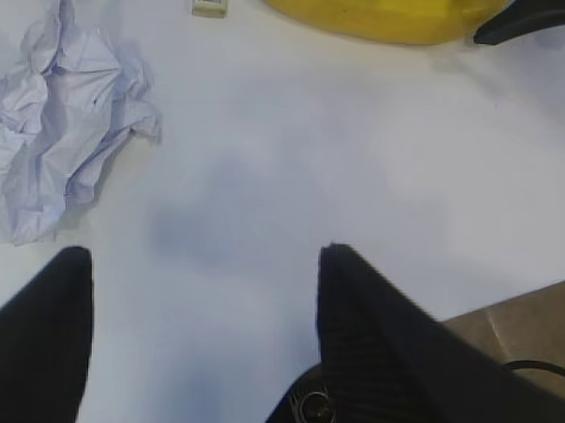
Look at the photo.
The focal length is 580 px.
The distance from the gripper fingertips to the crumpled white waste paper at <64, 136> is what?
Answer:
Around 0.194 m.
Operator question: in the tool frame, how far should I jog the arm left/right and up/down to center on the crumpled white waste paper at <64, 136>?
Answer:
0.070 m to the left / 0.036 m down.
